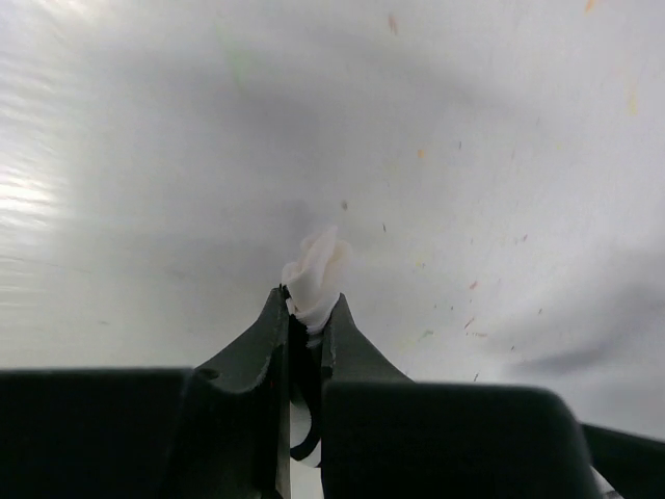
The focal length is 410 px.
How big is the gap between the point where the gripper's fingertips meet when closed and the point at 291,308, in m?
0.029

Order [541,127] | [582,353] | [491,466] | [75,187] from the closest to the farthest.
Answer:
1. [491,466]
2. [75,187]
3. [541,127]
4. [582,353]

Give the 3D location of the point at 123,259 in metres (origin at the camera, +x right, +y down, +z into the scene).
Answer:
(-0.080, 0.003, 0.156)

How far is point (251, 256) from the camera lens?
177 mm

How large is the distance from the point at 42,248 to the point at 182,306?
0.181 ft

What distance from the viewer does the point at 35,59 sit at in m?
0.122

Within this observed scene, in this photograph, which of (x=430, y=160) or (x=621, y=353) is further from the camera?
(x=621, y=353)

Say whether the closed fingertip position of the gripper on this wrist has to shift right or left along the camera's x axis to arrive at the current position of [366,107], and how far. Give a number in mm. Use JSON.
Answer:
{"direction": "right", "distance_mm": 21}

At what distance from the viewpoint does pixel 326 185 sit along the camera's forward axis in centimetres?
17.7

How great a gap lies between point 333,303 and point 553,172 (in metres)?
0.172

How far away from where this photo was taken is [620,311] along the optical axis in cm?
32.1

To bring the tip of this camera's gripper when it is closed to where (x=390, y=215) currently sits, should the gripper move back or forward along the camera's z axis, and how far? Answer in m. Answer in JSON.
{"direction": "forward", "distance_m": 0.047}

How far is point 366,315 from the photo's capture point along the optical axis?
0.217 meters

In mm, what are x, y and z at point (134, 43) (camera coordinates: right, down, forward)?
(-63, -68, 130)

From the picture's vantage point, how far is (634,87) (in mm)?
226

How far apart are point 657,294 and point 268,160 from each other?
34.8 cm

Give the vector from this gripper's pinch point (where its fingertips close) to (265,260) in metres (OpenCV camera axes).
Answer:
(-0.023, -0.014, 0.030)

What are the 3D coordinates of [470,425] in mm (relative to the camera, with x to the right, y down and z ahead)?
(11, 14, 32)

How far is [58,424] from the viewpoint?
0.106ft

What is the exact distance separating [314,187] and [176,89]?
0.065 meters

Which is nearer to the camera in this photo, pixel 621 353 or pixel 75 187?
pixel 75 187

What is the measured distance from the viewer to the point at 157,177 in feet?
0.488

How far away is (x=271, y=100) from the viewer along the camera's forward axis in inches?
6.04

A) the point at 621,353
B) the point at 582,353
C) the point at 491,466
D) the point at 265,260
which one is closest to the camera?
the point at 491,466

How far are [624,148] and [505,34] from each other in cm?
12.2

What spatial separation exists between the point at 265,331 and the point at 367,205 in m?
0.102

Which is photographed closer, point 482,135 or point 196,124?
point 196,124
